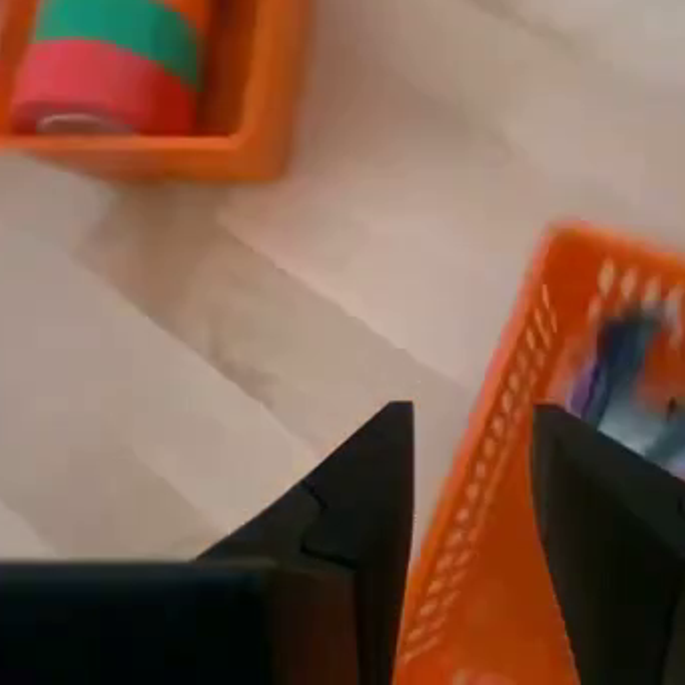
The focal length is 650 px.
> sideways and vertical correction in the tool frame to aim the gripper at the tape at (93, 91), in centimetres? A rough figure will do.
You'd move 12 cm left and 5 cm up.
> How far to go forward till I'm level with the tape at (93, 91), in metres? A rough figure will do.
About 0.14 m.
